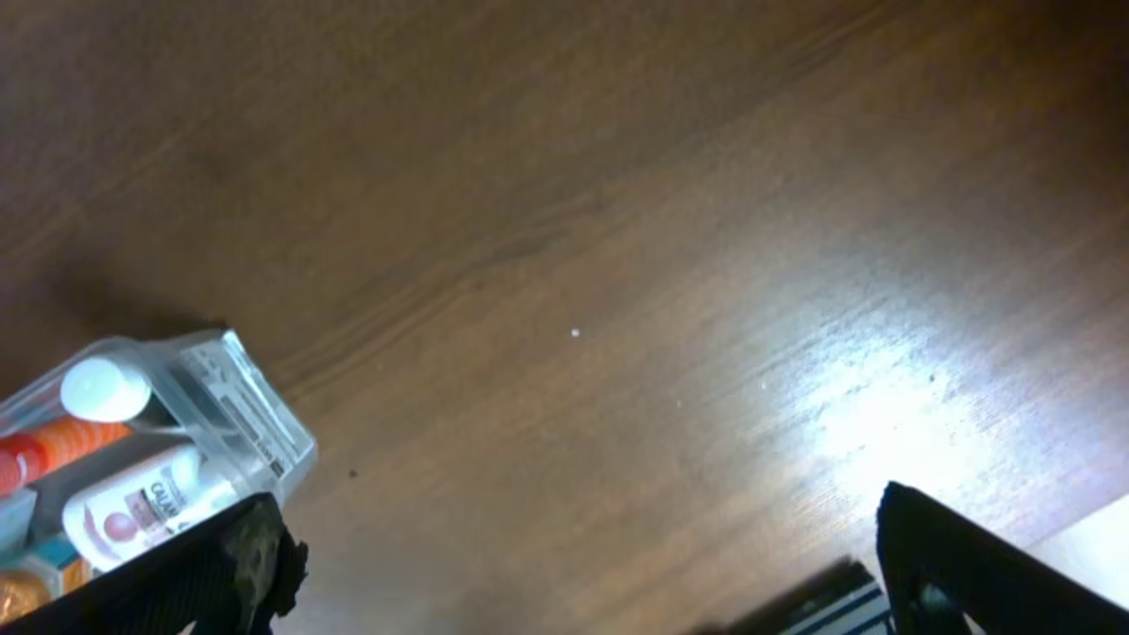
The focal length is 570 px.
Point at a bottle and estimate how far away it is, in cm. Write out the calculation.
Pixel: (37, 450)
Edges: (47, 425), (66, 465)
Span in the image = sqrt((66 - 47)**2 + (465 - 425)**2) = 44 px
True span ~ 2.5 cm
Depth = focal length * true span / span in the image = 570 * 2.5 / 44 = 32.4 cm
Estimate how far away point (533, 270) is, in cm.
37.3
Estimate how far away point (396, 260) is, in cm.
37.0
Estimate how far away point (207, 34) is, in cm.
34.3
